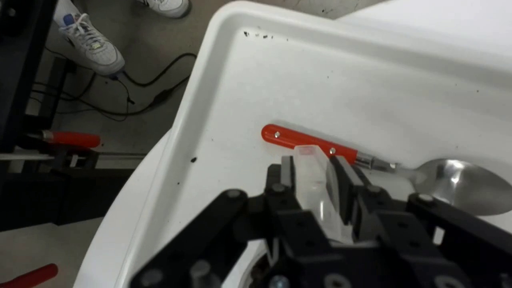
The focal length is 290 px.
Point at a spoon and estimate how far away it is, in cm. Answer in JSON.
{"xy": [461, 183], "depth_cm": 22.1}
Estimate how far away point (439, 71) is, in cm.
23.6
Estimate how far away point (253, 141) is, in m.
0.279
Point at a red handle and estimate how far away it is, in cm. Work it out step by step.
Location: (278, 135)
Edges: (261, 130), (355, 159)
Span in the image = sqrt((355 - 261)**2 + (159 - 130)**2) = 98 px
True span ~ 8.4 cm
Depth = focal length * true span / span in the image = 290 * 8.4 / 98 = 24.9 cm
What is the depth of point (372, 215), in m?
0.107
